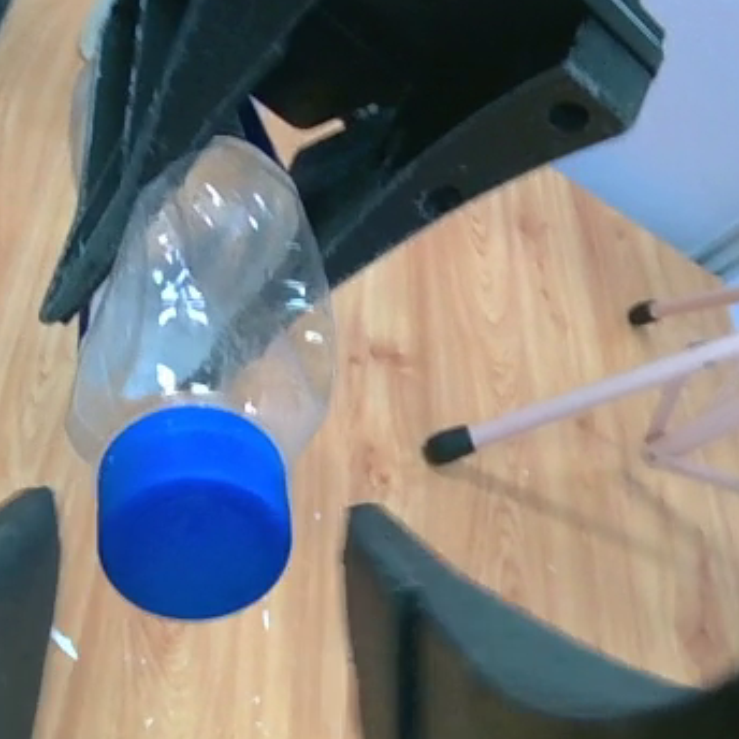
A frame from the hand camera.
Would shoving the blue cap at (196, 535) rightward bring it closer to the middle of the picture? Yes
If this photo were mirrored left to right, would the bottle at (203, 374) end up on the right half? Yes
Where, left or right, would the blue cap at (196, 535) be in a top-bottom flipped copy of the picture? Left
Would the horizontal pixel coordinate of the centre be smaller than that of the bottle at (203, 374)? No
